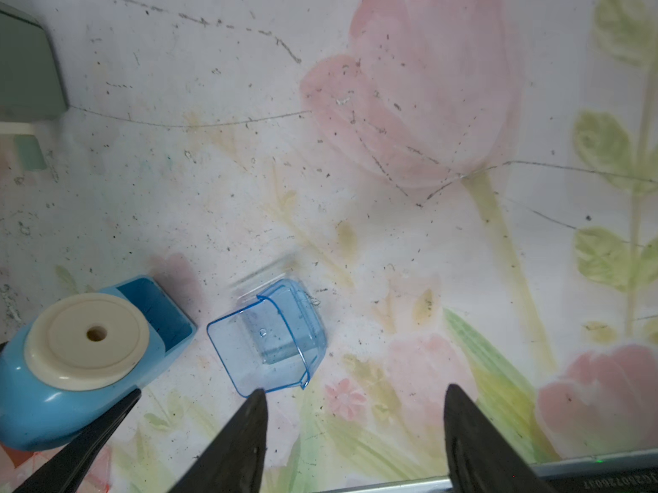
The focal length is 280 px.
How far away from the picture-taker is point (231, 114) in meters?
0.17

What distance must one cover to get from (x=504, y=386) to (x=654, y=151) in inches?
5.10

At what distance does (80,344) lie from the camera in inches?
6.07

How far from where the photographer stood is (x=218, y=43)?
0.17m

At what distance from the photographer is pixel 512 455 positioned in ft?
0.21

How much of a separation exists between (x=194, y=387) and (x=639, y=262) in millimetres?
293

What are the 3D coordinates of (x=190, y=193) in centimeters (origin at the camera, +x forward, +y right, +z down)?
(19.7, -9.1, -3.3)

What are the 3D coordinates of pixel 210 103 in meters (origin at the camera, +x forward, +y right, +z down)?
(0.178, -0.071, -0.081)

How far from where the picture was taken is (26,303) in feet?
0.92

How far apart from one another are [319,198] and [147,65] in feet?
0.45

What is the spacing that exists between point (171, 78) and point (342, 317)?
175 mm

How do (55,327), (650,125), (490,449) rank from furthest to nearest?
(55,327), (650,125), (490,449)

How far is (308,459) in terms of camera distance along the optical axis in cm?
21.5

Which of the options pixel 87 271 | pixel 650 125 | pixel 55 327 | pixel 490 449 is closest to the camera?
pixel 490 449

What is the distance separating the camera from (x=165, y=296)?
0.716ft

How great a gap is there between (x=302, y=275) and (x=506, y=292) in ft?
0.39

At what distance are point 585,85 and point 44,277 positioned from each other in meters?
0.40

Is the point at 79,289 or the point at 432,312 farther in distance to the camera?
the point at 79,289

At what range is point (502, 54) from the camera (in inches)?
4.90

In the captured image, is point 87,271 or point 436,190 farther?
point 87,271

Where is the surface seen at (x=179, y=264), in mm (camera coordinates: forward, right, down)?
(213, -106, 12)

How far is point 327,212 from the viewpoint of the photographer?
0.17 m

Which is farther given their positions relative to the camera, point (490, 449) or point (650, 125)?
point (650, 125)
